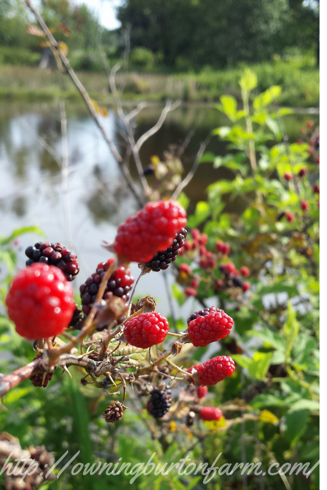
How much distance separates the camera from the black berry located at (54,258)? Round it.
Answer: 13 cm.
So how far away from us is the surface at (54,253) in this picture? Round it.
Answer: 13 cm.
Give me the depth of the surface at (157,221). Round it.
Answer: 9 cm.
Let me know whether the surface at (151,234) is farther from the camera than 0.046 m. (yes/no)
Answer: Yes.
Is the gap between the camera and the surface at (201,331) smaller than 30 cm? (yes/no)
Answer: Yes.
